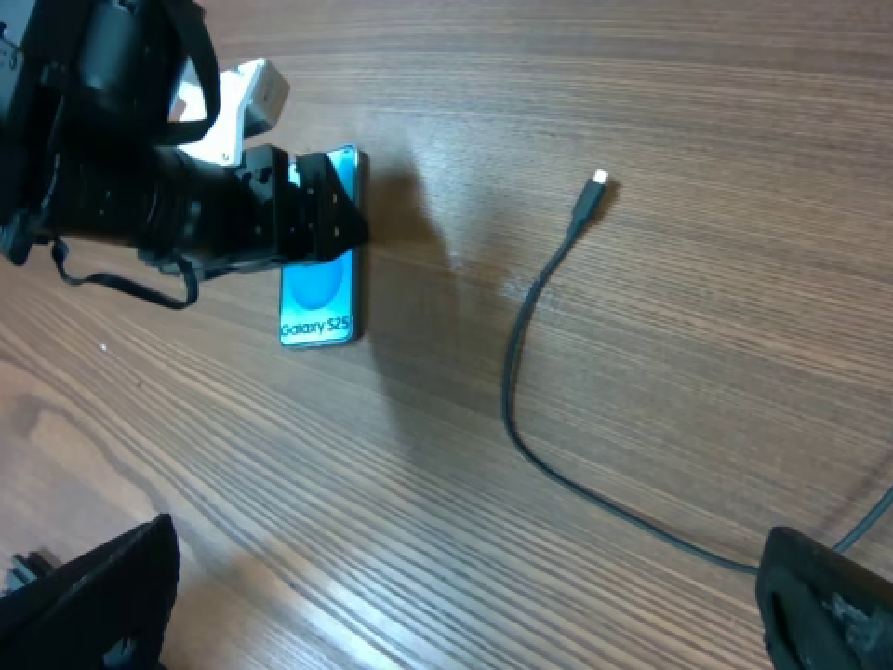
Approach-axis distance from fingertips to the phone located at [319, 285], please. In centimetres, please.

around 33.1 cm

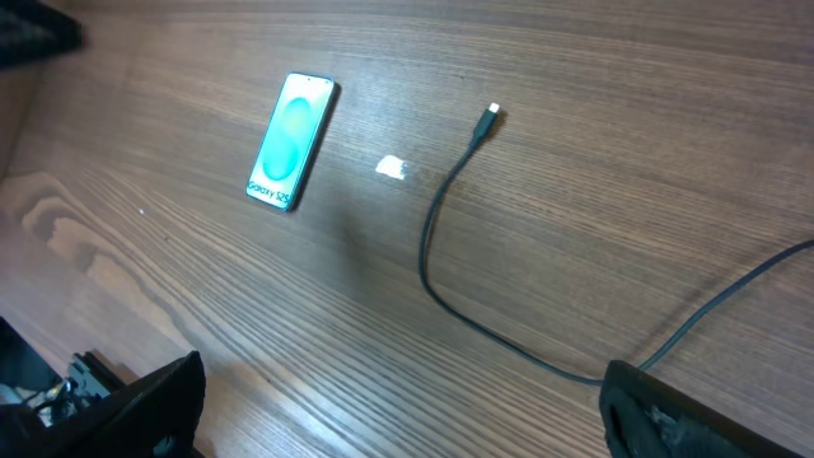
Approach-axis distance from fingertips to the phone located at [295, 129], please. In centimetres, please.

around 36.6 cm

